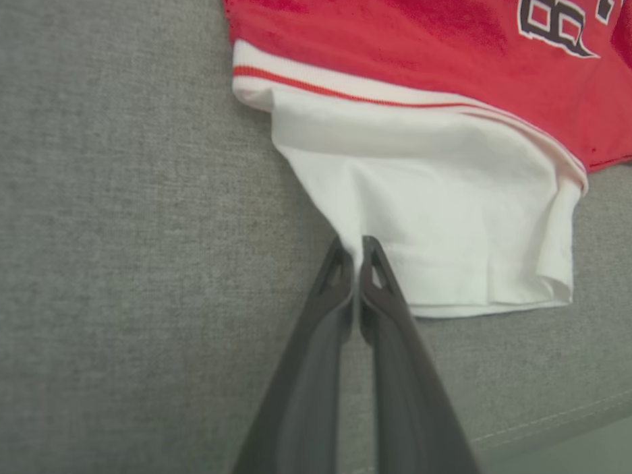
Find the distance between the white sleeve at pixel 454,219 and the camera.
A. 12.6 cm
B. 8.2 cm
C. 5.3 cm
A.
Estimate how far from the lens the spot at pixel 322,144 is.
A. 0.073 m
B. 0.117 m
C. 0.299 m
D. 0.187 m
B.
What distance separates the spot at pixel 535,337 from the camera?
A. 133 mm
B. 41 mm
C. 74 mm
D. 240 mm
A.
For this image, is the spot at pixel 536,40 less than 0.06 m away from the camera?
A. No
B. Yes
A.
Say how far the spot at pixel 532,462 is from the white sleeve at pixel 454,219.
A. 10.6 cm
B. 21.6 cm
A.
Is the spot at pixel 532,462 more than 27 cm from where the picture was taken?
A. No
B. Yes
A.
